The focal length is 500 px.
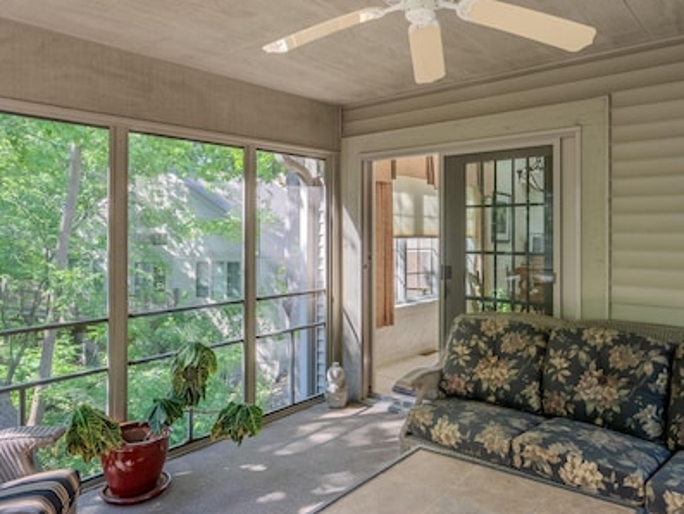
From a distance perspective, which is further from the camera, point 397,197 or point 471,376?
point 397,197

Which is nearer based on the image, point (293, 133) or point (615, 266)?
point (615, 266)

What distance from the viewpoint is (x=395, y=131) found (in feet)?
13.9

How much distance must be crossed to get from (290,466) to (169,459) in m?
0.84

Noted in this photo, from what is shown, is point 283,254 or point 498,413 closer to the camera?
point 498,413

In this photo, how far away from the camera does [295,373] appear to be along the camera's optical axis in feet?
15.0

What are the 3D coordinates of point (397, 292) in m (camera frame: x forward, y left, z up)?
(6.16, -0.71, -0.42)

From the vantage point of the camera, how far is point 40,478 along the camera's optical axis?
2.32m

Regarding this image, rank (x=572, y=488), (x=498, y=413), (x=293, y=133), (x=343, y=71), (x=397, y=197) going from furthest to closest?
1. (x=397, y=197)
2. (x=293, y=133)
3. (x=343, y=71)
4. (x=498, y=413)
5. (x=572, y=488)

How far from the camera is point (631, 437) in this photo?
248 cm

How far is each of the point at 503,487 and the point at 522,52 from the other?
8.36ft

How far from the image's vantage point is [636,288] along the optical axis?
3.00 m

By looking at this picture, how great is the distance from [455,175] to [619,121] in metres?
1.29

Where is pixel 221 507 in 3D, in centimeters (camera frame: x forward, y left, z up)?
(295, 64, -138)

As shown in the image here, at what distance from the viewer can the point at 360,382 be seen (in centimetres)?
462

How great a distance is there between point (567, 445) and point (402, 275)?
4.05m

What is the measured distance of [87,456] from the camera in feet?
8.89

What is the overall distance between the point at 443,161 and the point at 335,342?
194 centimetres

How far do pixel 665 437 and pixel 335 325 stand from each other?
9.36ft

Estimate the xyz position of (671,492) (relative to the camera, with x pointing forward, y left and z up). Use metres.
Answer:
(2.00, -1.37, -0.98)

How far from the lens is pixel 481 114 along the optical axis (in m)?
3.67

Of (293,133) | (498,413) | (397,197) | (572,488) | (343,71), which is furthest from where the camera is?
(397,197)

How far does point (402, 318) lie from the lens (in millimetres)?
5946
